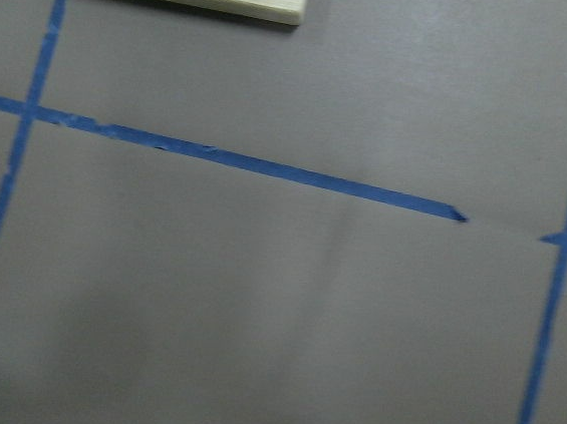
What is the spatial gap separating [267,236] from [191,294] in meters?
0.067

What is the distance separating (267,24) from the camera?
33.9 centimetres

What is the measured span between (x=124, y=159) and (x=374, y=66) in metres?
0.191

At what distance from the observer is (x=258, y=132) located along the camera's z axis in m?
0.333

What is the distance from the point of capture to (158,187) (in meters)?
0.329

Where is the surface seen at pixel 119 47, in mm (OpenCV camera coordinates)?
(-118, -119, 336)

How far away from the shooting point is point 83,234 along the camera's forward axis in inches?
12.85

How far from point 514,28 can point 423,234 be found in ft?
0.543

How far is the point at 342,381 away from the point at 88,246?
0.661 feet

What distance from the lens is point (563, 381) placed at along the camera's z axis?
1.059 ft

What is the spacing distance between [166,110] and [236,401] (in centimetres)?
21.1

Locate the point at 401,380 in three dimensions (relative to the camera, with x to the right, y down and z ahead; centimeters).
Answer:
(8.3, 11.8, 32.2)

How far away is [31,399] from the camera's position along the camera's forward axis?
31.8 centimetres

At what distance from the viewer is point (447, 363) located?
1.060 ft

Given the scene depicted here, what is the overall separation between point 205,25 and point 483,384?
0.323 m

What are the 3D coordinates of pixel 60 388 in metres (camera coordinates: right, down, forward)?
(-0.154, 0.122, 0.319)

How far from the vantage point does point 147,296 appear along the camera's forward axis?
1.063ft

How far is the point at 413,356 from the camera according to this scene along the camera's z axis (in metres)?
0.323
